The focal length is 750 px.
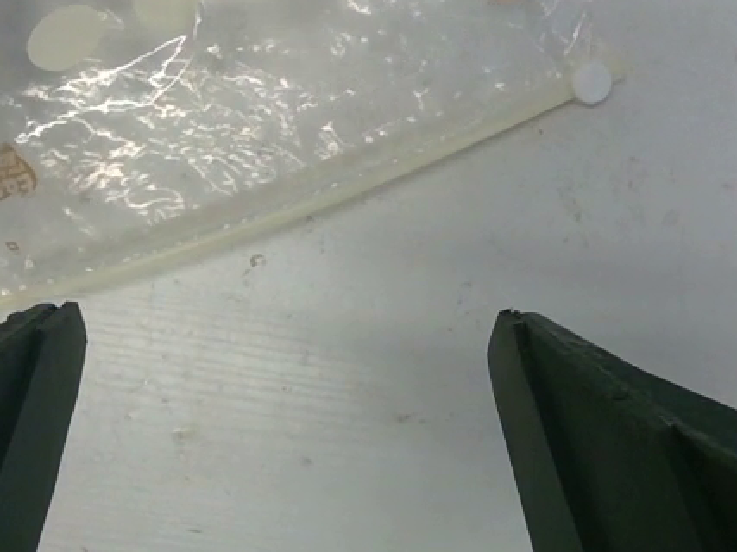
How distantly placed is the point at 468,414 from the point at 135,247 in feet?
0.511

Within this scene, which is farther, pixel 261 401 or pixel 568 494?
pixel 261 401

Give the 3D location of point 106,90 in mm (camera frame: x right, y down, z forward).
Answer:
(-110, -78, 300)

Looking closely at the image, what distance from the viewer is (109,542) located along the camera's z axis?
327 mm

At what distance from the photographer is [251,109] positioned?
302 millimetres

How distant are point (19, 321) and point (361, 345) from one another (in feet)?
0.663

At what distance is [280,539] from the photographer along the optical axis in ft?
1.073

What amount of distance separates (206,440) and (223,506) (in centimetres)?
3.0

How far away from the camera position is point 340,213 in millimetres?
308

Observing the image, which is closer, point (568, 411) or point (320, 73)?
point (568, 411)

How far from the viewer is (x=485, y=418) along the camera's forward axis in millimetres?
320

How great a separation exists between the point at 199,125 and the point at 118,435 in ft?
0.453

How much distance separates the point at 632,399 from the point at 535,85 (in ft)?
0.742

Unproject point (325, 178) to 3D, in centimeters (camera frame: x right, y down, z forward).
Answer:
(-1.8, -4.0, 30.6)

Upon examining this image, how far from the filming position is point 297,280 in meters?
0.312

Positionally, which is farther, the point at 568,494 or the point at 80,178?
the point at 80,178

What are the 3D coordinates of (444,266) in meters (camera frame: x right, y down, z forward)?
(0.030, -0.004, 0.312)

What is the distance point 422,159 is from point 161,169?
0.354 feet

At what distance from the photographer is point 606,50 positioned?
0.301 m

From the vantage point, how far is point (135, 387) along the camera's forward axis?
1.042ft

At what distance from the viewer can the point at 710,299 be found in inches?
12.36
